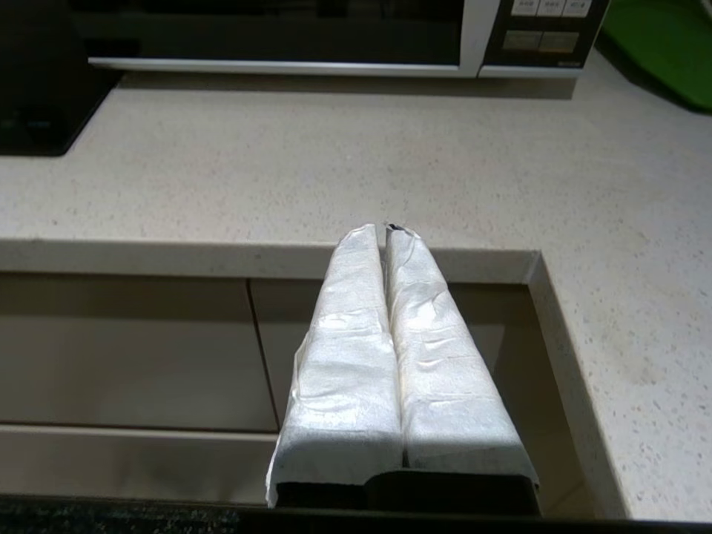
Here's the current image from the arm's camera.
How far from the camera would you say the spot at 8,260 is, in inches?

Approx. 13.6 inches

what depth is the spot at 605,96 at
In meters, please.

Approx. 0.482 meters

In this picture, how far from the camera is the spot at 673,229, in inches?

Approx. 14.4 inches

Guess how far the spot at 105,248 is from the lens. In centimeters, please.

Approx. 34.0 centimeters

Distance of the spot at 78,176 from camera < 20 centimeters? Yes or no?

No

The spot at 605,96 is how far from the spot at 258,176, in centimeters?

Approx. 35.5 centimeters

